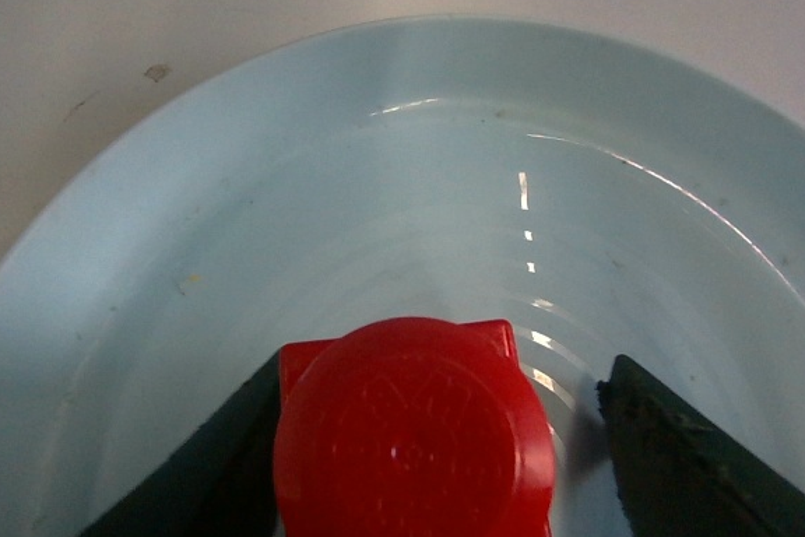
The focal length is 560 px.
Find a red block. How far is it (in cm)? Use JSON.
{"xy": [415, 445], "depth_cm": 6.5}
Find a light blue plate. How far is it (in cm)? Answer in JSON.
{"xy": [218, 216], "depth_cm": 12.1}
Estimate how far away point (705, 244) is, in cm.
11.8
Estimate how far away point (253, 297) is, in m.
0.115
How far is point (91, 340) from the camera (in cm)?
10.8
